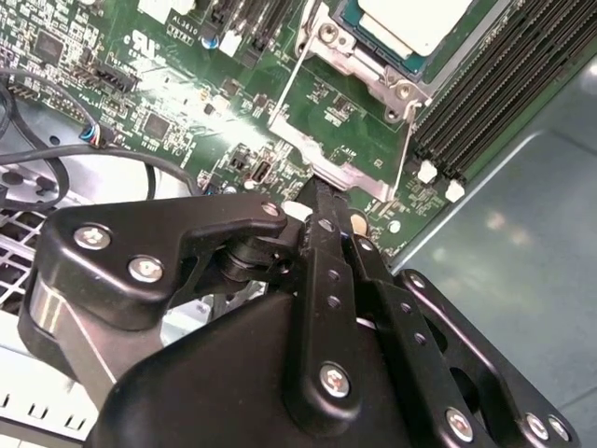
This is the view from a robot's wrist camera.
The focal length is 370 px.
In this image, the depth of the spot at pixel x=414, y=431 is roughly seven centimetres.
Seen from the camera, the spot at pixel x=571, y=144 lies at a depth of seventeen centimetres.
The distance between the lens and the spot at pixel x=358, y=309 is ten centimetres.
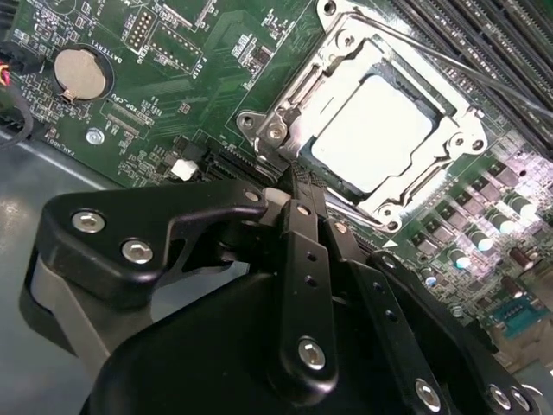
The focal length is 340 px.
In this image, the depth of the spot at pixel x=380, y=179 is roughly sixteen centimetres.
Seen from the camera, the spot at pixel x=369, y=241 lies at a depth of nineteen centimetres.
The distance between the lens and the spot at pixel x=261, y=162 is sixteen centimetres.
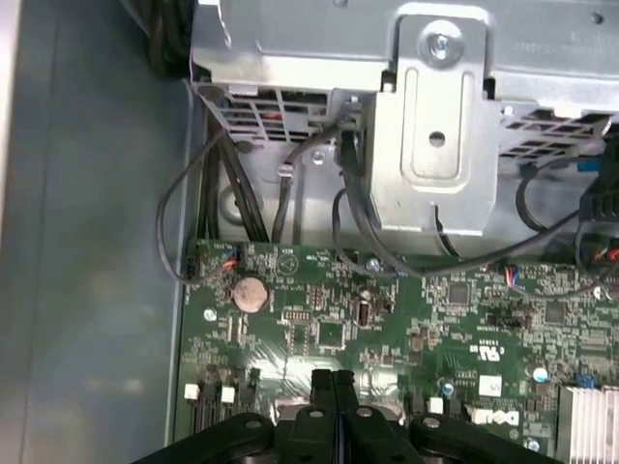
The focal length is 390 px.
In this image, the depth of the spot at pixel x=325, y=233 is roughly twenty-four centimetres.
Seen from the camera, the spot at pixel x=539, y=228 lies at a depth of twenty-one centimetres.
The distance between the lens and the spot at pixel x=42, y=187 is ten centimetres.
